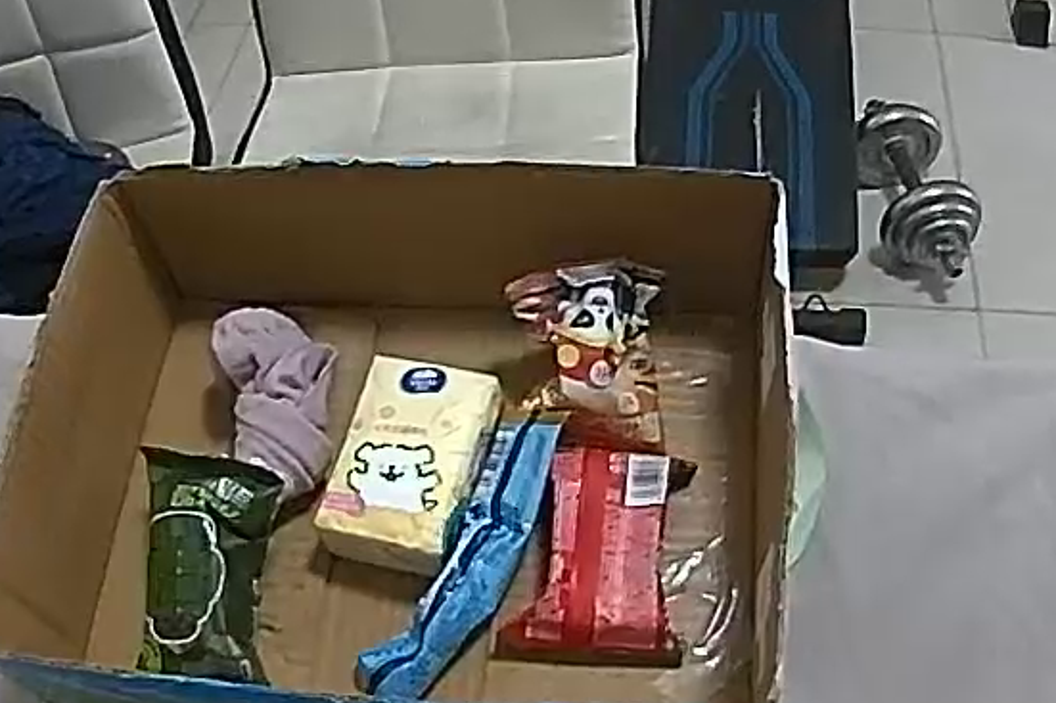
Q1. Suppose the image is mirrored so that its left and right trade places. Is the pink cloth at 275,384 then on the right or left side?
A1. right

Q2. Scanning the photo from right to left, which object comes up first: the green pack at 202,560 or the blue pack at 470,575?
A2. the blue pack

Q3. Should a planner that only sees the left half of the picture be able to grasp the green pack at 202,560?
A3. yes

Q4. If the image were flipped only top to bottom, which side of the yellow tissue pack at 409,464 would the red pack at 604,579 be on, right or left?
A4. right

